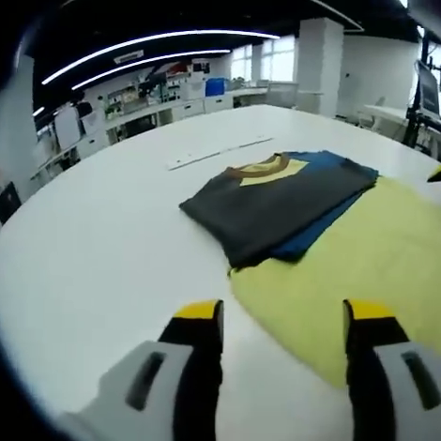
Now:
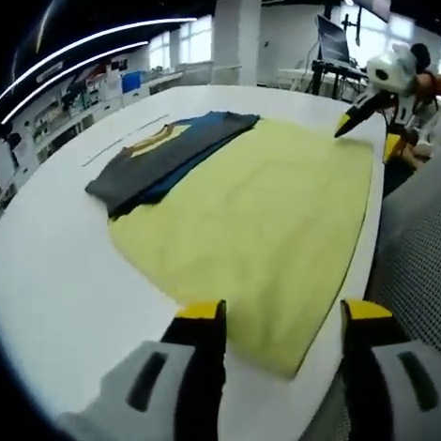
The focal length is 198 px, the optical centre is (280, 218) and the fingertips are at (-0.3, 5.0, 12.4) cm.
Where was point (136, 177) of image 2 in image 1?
[260, 220]
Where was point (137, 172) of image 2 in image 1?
[258, 212]
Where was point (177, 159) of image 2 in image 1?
[310, 210]
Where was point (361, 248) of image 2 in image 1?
out of view
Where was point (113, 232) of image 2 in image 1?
[236, 286]
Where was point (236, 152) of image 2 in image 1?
[368, 216]
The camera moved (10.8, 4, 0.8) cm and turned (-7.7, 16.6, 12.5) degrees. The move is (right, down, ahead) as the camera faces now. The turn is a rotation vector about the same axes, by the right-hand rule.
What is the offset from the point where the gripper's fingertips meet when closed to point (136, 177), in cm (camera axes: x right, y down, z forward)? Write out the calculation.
Same point in image 1: (260, 220)
Lens distortion: too large to triangulate
Estimated depth ≈ 22.3 cm
Right of the camera ≈ -20.6 cm
Down from the camera ≈ -5.8 cm
Offset = (right, down, depth) - fingertips = (-20.6, -5.8, 22.3) - (-0.3, 5.0, 12.4) = (-20.3, -10.8, 9.9) cm
Is that point where the fingertips would close? no
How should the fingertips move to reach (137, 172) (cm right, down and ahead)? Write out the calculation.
Same point in image 1: (258, 212)
Lens distortion: too large to triangulate
Estimated depth ≈ 23.5 cm
Right of the camera ≈ -21.7 cm
Down from the camera ≈ -7.0 cm
Offset = (right, down, depth) - fingertips = (-21.7, -7.0, 23.5) - (-0.3, 5.0, 12.4) = (-21.4, -12.0, 11.1) cm
Is that point where the fingertips would close? no
